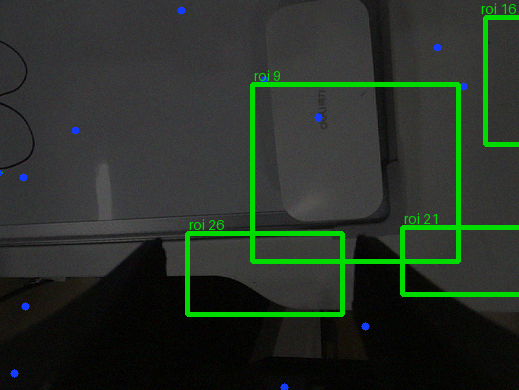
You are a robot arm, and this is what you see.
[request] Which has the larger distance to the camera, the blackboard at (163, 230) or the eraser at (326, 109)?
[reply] Checking the blackboard at (163, 230) against the eraser at (326, 109), the farther from the camera turns out to be the blackboard.
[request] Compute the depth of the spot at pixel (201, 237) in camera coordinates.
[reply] The estimated depth of the spot at pixel (201, 237) from the camera is 301 millimeters.
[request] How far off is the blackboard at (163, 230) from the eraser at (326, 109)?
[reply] The distance from the eraser at (326, 109) to the blackboard at (163, 230) is 153 millimeters.
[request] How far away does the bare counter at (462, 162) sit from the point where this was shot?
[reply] Measured from the camera, the bare counter at (462, 162) is 269 millimeters away.
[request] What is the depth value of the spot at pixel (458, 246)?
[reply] The spot at pixel (458, 246) appears at a camera distance of 275 millimeters.
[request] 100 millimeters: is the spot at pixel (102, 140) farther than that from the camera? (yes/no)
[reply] yes
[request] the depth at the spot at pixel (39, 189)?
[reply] Relative to the camera, the spot at pixel (39, 189) sits at a depth of 320 millimeters.
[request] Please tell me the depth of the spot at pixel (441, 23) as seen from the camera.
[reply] The photo places the spot at pixel (441, 23) at a depth of 264 millimeters.
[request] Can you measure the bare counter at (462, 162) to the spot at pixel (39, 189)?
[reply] The segment joining the bare counter at (462, 162) and the spot at pixel (39, 189) has a length of 317 millimeters.
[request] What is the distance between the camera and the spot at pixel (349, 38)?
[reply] From the lens, the spot at pixel (349, 38) is about 240 millimeters away.
